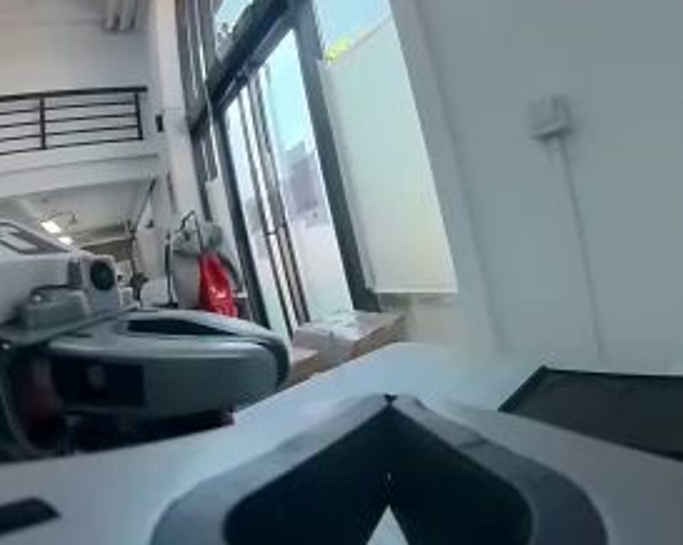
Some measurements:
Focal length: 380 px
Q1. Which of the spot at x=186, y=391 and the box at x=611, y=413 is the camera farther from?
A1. The box at x=611, y=413

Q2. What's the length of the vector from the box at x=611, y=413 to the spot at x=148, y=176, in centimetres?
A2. 532.6 centimetres

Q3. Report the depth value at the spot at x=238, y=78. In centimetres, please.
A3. 274.2 centimetres

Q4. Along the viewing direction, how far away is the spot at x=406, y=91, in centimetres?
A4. 146.0 centimetres

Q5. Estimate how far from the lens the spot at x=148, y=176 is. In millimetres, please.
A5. 4655 millimetres

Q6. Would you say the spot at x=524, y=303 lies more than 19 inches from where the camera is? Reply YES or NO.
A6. YES

